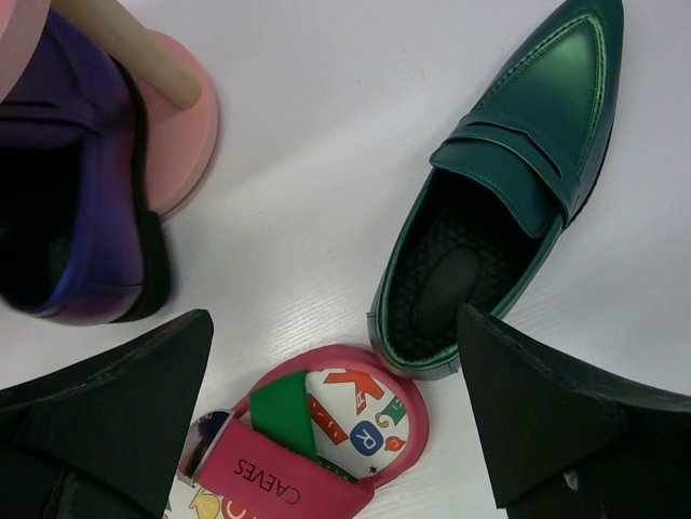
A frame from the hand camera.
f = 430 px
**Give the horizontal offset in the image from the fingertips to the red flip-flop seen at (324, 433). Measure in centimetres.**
From here, 1.1 centimetres left.

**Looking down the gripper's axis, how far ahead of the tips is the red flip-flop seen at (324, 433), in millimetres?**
It's 20 millimetres.

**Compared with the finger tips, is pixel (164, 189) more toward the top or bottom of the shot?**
Pixel (164, 189) is closer to the top edge than the finger tips.

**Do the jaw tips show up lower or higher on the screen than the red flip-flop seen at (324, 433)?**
The jaw tips are higher in the camera image.

